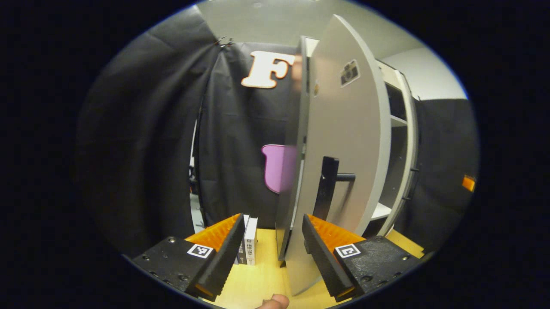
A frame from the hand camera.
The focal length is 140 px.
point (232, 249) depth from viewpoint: 0.086m
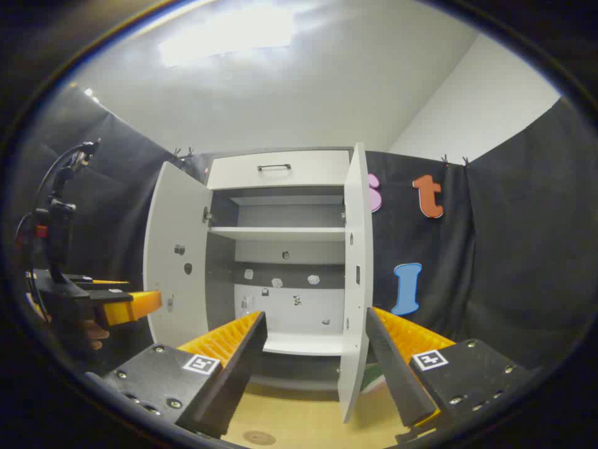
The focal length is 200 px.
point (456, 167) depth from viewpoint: 1.001m
